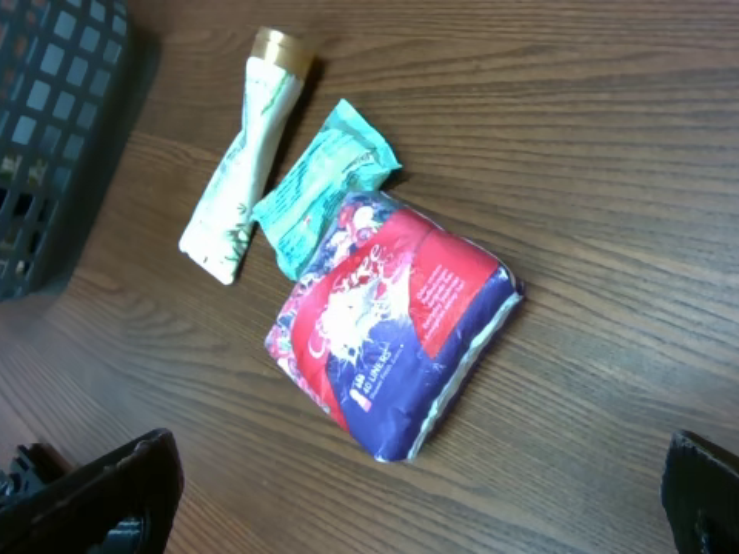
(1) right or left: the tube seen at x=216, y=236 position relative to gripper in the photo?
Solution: left
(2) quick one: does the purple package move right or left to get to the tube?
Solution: left
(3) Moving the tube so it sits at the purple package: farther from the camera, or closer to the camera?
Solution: closer
